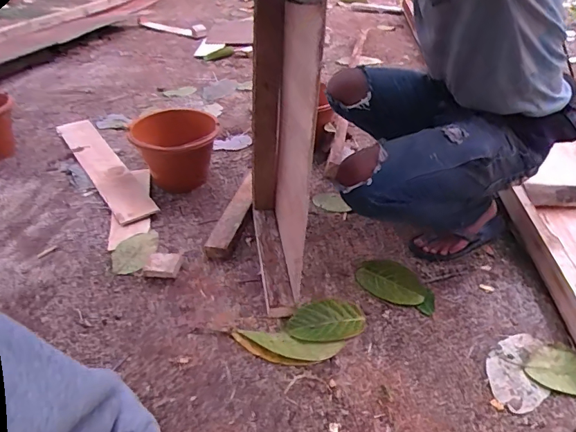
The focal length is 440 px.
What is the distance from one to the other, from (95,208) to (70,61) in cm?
160.2

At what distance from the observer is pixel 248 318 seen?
90.1 centimetres

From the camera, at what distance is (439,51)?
3.229 feet

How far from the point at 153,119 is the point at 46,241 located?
18.82 inches

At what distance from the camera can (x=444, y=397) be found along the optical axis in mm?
758

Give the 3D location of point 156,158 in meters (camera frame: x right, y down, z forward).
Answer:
(-0.376, -0.163, 1.256)

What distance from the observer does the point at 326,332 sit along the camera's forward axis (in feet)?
2.825

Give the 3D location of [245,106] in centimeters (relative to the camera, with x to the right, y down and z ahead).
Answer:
(-18.0, -46.3, 185.8)

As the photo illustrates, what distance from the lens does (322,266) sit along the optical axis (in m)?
1.035

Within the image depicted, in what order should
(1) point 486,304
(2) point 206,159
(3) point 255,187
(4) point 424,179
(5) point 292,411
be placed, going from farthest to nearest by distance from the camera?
(2) point 206,159, (3) point 255,187, (1) point 486,304, (4) point 424,179, (5) point 292,411

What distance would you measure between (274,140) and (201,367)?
518 mm

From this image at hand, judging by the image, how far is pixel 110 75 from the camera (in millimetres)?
2264

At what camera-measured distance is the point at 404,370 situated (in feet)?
2.627

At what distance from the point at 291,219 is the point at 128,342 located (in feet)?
1.316

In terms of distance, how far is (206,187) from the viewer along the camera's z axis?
1388 mm

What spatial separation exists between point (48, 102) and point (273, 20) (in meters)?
1.494

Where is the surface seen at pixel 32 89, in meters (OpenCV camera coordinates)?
(-1.250, -0.619, 2.158)

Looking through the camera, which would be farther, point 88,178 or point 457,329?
point 88,178

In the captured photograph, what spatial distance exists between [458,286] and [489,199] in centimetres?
21.9

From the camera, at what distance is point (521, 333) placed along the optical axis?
86.4 cm

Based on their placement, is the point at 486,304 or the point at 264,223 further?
the point at 264,223

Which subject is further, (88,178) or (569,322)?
(88,178)

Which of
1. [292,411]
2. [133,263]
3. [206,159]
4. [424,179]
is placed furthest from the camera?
[206,159]
